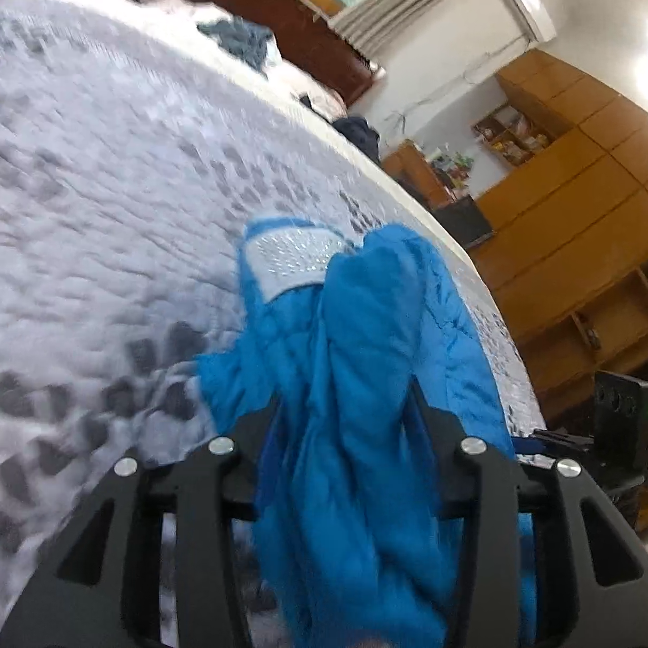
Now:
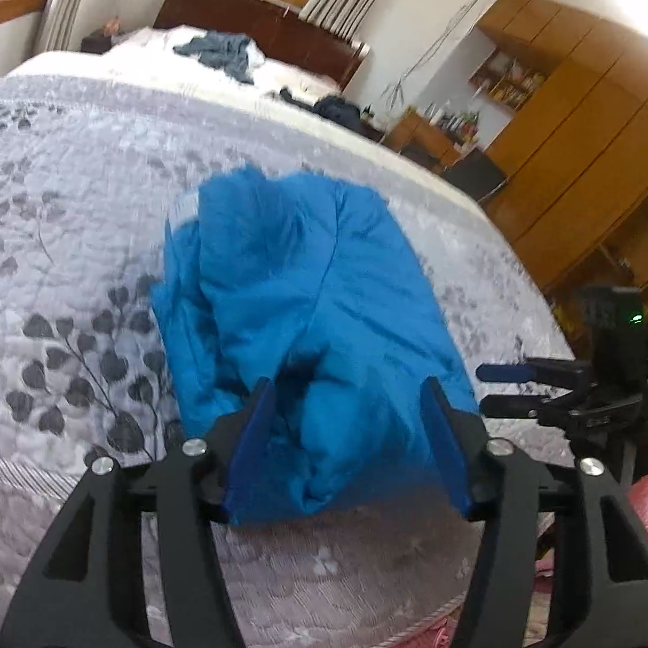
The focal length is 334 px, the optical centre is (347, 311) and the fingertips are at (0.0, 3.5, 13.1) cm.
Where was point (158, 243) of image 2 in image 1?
[196, 274]
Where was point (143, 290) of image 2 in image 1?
[178, 349]
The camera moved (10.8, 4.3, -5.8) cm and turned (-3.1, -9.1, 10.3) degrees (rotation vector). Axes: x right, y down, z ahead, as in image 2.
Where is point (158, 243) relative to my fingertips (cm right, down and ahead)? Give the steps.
Match in image 1: (196, 274)
Lens distortion: too large to triangulate
Depth ≈ 27.8 cm
Right of the camera ≈ -18.2 cm
Down from the camera ≈ -6.5 cm
From the fingertips = (right, down, depth) − fingertips = (-18.2, -6.5, 27.8) − (0.0, 3.5, 13.1) = (-18.2, -10.0, 14.7) cm
Between the fingers? no
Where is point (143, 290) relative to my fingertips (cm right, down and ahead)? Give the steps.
Match in image 1: (178, 349)
Lens distortion: too large to triangulate
Depth ≈ 24.1 cm
Right of the camera ≈ -17.1 cm
Down from the camera ≈ -1.7 cm
From the fingertips = (right, down, depth) − fingertips = (-17.1, -1.7, 24.1) − (0.0, 3.5, 13.1) = (-17.1, -5.2, 11.0) cm
Between the fingers? no
